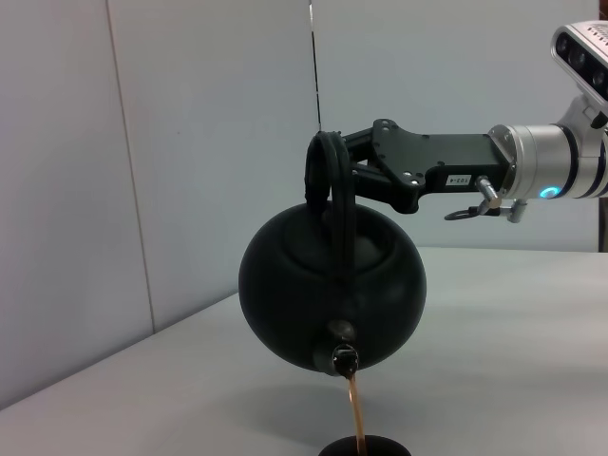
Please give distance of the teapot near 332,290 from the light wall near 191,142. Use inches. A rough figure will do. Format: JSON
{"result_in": 16}
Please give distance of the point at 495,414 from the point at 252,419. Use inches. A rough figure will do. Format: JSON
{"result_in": 7}
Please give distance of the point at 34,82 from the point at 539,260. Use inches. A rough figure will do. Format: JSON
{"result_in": 25}
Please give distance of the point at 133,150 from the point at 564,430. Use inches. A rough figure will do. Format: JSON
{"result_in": 18}
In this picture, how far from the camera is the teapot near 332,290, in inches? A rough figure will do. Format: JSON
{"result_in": 13}
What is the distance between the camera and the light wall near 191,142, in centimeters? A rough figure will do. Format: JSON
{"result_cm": 68}
